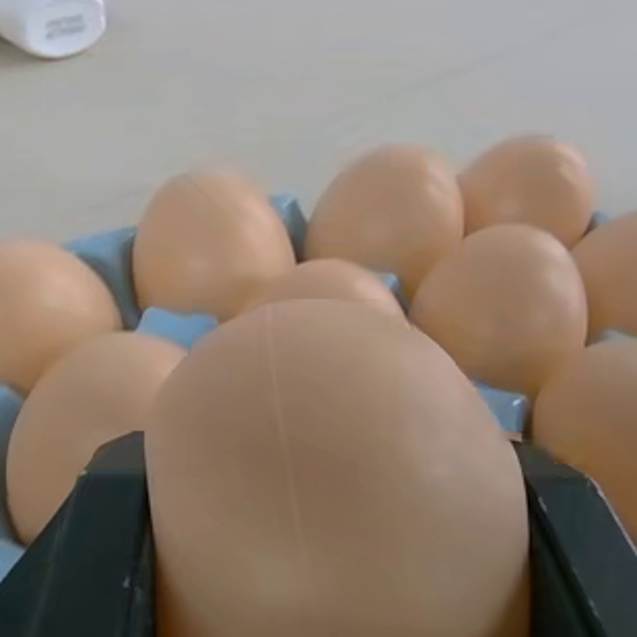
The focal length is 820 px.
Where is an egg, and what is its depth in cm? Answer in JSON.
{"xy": [337, 481], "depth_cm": 6.8}
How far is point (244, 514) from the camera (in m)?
0.07
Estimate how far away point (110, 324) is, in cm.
17.5
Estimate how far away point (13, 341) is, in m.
0.16
